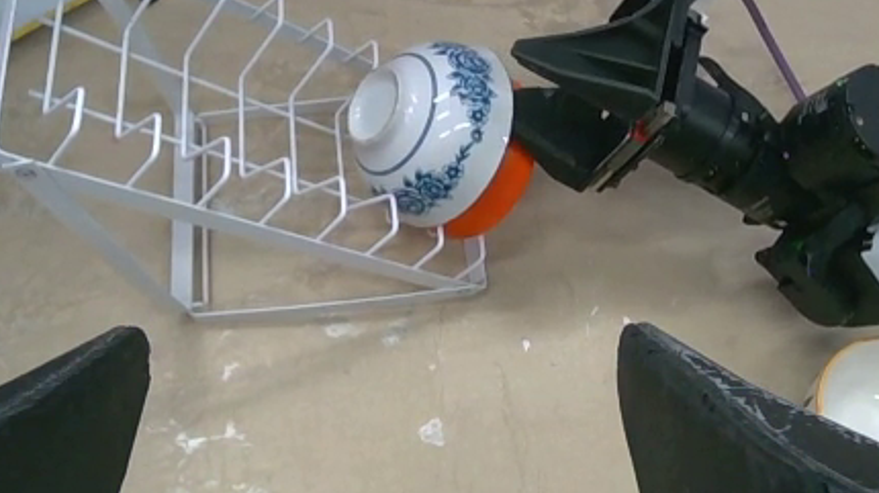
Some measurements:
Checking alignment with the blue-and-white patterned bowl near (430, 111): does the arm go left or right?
right
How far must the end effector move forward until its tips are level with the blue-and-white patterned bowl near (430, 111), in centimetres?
25.9
